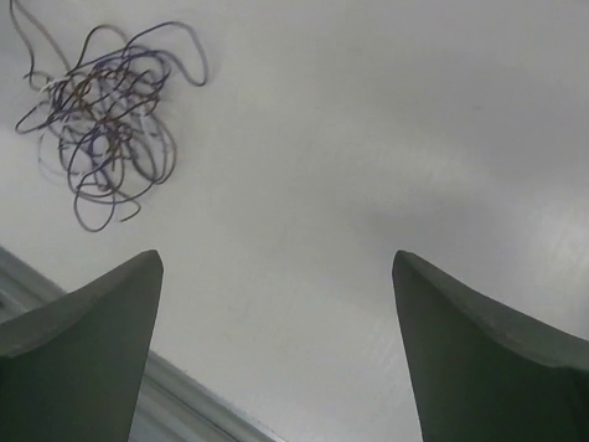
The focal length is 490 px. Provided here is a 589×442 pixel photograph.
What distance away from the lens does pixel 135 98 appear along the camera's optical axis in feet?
1.22

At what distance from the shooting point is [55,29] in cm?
39.8

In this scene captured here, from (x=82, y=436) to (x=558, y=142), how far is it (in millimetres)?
273

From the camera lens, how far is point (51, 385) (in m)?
0.08

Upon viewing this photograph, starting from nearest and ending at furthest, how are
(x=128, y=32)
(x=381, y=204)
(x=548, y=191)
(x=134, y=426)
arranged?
1. (x=548, y=191)
2. (x=381, y=204)
3. (x=128, y=32)
4. (x=134, y=426)

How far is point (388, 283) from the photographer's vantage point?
12.27 inches

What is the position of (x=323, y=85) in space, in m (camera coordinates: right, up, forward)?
(0.019, 0.089, 0.317)

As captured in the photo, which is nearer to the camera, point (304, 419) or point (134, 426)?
point (304, 419)

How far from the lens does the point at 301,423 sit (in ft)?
1.12

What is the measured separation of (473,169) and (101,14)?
0.31 meters

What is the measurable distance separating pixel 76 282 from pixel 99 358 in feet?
1.14

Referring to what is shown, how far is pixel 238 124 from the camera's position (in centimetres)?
34.2

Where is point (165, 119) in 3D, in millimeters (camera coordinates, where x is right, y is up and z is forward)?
(-99, 77, 364)

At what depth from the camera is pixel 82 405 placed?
0.298 ft

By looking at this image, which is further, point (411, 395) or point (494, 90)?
point (411, 395)

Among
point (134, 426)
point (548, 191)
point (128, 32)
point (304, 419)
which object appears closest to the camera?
point (548, 191)

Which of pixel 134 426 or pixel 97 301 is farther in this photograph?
pixel 134 426

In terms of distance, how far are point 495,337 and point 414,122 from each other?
0.23m

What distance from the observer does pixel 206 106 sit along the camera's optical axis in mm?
350

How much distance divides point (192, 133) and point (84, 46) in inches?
5.04

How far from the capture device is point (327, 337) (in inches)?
12.99

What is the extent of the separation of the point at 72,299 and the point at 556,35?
280 mm

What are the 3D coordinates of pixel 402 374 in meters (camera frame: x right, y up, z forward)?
(0.069, -0.098, 0.314)
